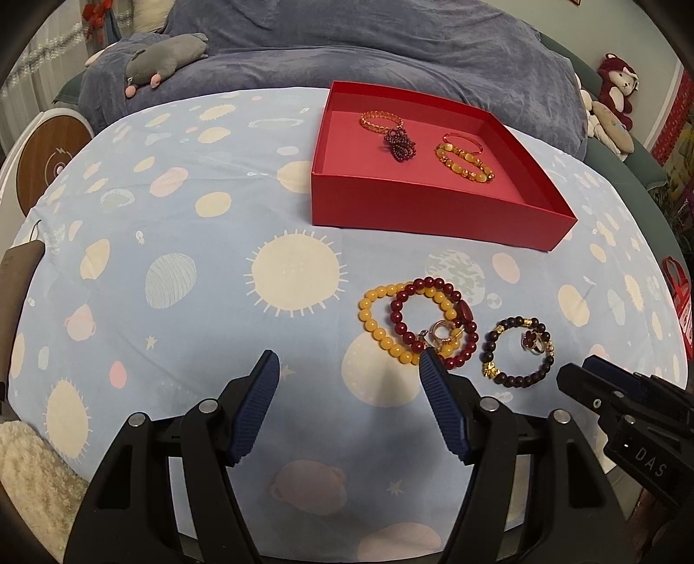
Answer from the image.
farther object (the point at (305, 179) | the point at (374, 439)) - The point at (305, 179)
the point at (494, 260) → the point at (148, 221) length - 31 centimeters
distance from the point at (507, 409) to the point at (460, 235) - 17 centimeters
estimated 3D distance, the point at (374, 439) to the point at (305, 179) - 22 centimeters
farthest of the point at (246, 208) and the point at (507, 409) - The point at (246, 208)
